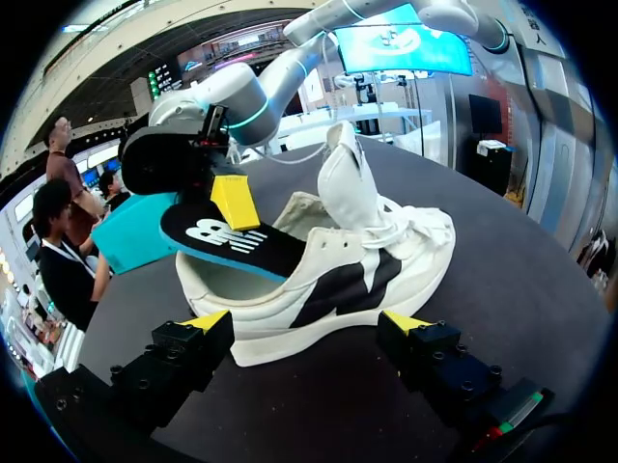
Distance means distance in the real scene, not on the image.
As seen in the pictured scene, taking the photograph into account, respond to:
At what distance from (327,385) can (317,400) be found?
1.7 cm

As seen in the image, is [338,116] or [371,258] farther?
[338,116]

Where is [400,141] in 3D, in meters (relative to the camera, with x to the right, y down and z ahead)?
(1.012, -1.032, 1.887)

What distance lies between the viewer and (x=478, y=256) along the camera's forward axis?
20.0cm

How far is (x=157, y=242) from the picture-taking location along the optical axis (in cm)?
35.2

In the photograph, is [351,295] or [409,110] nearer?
[351,295]

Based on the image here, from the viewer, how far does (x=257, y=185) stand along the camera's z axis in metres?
0.587

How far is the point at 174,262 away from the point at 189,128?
0.287 m

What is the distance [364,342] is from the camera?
0.166 m

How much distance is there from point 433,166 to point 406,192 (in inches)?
7.48

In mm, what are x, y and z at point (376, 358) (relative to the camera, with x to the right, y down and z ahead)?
(61, 108, 150)

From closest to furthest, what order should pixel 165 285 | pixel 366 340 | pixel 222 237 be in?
pixel 222 237
pixel 366 340
pixel 165 285

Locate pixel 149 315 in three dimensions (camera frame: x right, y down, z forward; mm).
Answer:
(-256, 129, 239)

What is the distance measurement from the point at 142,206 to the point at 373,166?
0.561 metres

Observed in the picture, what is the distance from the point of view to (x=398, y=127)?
2.688 metres

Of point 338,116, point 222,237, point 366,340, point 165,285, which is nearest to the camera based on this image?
point 222,237

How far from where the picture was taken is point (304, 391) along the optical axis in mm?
139

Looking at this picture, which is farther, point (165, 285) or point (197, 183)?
point (165, 285)

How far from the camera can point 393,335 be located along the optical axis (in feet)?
0.267

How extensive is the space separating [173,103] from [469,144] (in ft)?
6.766

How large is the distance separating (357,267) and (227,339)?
9.5cm

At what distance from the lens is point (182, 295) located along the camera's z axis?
0.267m

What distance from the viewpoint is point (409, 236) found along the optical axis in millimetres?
152
